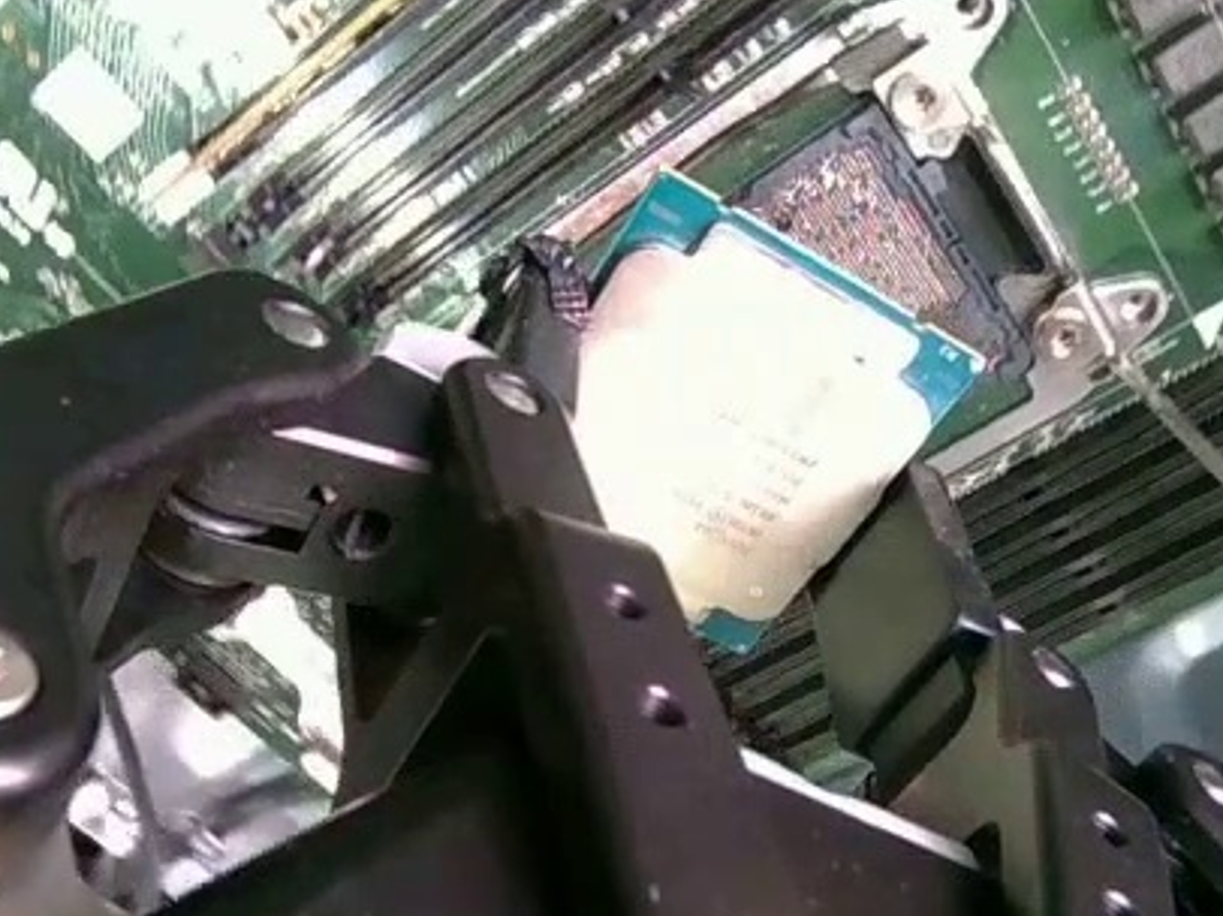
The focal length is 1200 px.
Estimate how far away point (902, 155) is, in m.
0.18
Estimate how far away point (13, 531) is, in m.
0.07
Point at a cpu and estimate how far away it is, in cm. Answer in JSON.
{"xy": [772, 444], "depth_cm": 15.0}
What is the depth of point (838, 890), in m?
0.08
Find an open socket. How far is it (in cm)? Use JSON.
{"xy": [908, 221], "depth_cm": 18.5}
